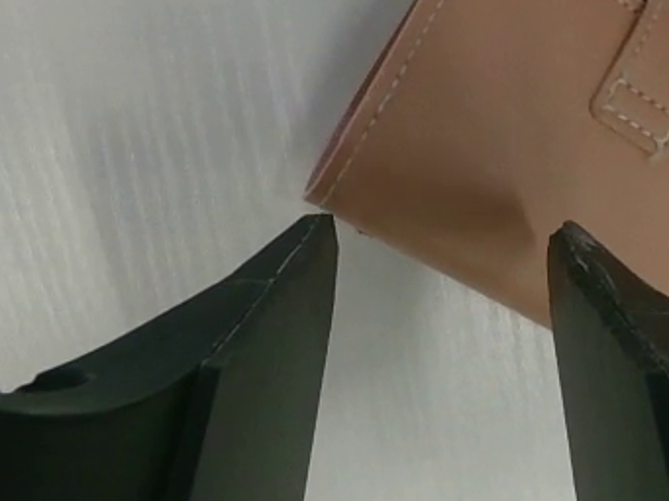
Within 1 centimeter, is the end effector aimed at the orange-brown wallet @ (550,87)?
No
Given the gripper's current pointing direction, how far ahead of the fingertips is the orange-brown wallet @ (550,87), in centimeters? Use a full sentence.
The forward distance from the fingertips along the approach axis to the orange-brown wallet @ (550,87) is 2.9 centimeters.
